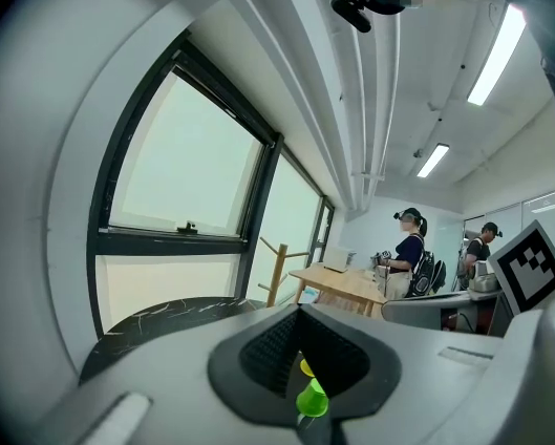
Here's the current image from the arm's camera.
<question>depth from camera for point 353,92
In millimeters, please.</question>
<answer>It's roughly 752 mm from the lens.</answer>
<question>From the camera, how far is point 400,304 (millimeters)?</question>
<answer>Roughly 131 mm.</answer>
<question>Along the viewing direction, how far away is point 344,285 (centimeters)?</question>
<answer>Close to 115 cm.</answer>
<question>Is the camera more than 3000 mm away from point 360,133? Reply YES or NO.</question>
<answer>NO</answer>
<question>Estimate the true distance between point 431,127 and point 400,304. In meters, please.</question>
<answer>Roughly 3.40 m in a straight line.</answer>
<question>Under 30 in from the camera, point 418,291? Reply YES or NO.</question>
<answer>NO</answer>
